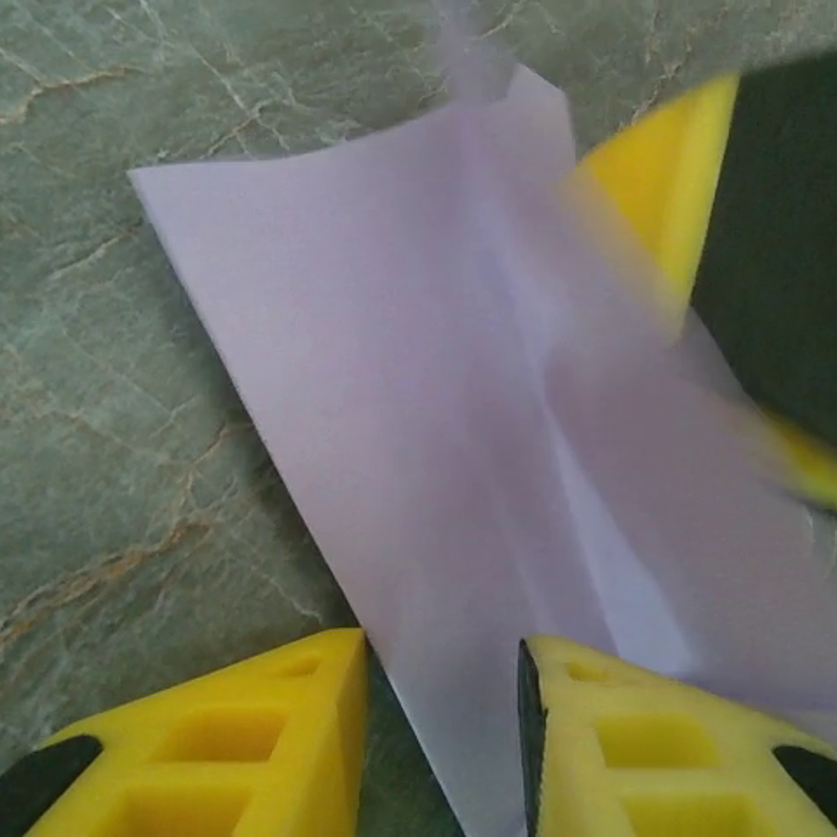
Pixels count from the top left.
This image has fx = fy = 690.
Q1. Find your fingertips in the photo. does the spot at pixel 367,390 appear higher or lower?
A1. Higher.

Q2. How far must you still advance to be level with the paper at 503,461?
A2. 3 centimetres.

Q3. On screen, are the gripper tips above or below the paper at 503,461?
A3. Below.

